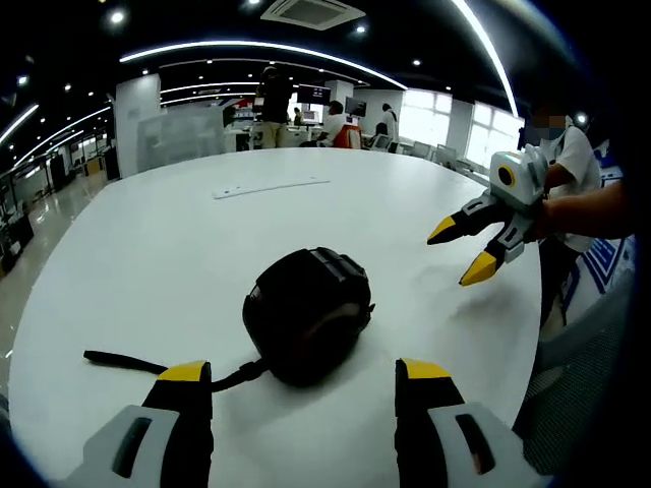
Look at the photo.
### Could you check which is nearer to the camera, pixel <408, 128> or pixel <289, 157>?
pixel <289, 157>

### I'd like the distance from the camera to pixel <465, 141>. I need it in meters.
3.874

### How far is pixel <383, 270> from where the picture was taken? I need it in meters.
0.259

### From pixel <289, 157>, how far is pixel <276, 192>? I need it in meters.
0.412

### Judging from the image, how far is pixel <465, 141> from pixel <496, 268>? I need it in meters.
5.941

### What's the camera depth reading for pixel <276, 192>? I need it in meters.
0.442

